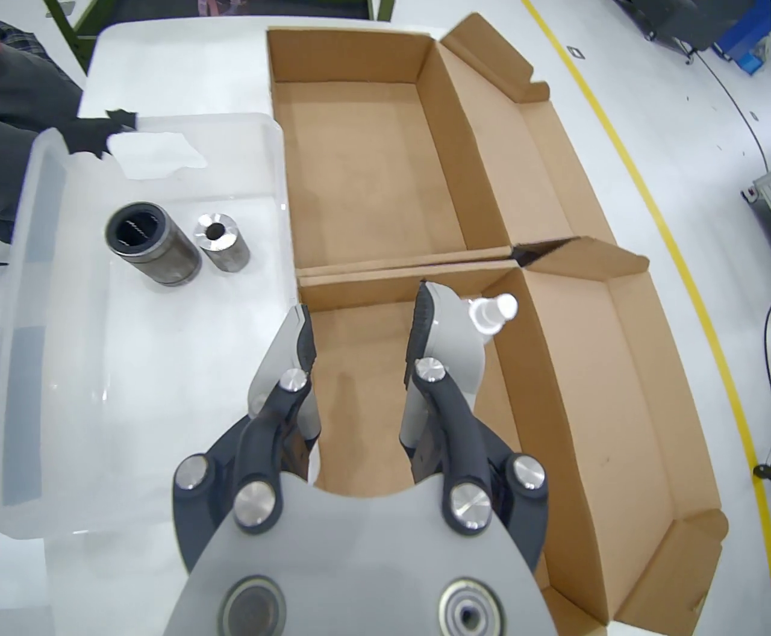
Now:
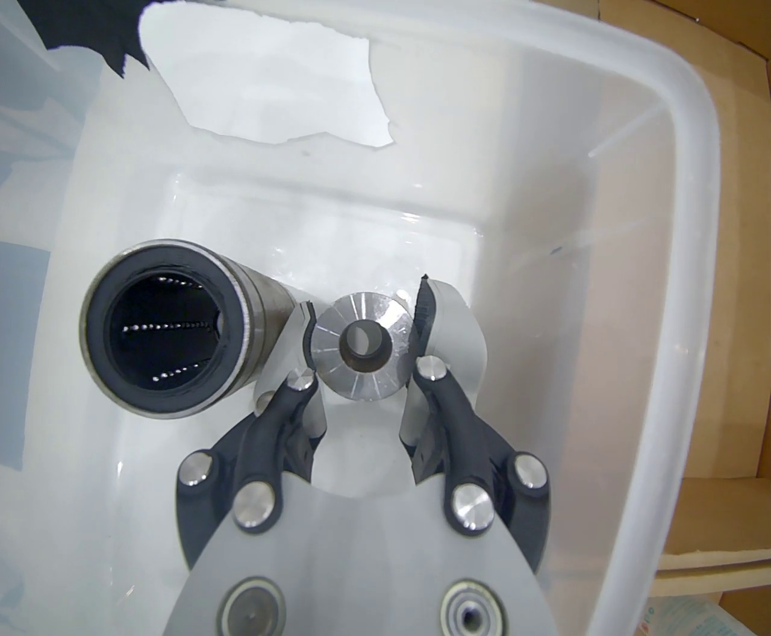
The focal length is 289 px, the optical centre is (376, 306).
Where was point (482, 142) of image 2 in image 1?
[238, 154]
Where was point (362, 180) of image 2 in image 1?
[208, 186]
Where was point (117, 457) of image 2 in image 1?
[105, 350]
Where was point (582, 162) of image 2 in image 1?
[270, 150]
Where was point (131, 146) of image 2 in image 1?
[96, 197]
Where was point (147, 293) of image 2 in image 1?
[122, 225]
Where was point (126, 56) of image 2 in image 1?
[102, 152]
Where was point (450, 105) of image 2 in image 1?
[217, 144]
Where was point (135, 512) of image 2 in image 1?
[119, 379]
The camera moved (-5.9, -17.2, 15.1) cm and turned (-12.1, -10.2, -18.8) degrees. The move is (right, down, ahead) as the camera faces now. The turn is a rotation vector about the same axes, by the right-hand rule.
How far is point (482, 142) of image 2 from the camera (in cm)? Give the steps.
Same point in image 1: (238, 154)
Lens distortion: small
Corrected for the turn = (238, 154) rotated by (12.1, 10.2, 18.8) degrees = (350, 43)
Shift in x = 350 - 482 = -132 px
Pixels from centre = 350 - 376 = -26 px
Depth = (focal length · move right - pixels from centre · move ahead) / shift = (289 · (-5.9) - (-26) · 15.1) / (-132) = (-1705.1 - (-392.6)) / (-132) = -1312.5 / (-132) = 9.9 cm
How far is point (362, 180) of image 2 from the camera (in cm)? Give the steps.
Same point in image 1: (208, 186)
Lens distortion: small
Corrected for the turn = (208, 186) rotated by (12.1, 10.2, 18.8) degrees = (312, 75)
Shift in y = 75 - 180 = -105 px
Pixels from centre = 75 - 306 = -231 px
Depth = (focal length · move down - pixels from centre · move ahead) / shift = (289 · (-17.2) - (-231) · 15.1) / (-105) = (-4970.8 - (-3488.1)) / (-105) = -1482.7 / (-105) = 14.1 cm
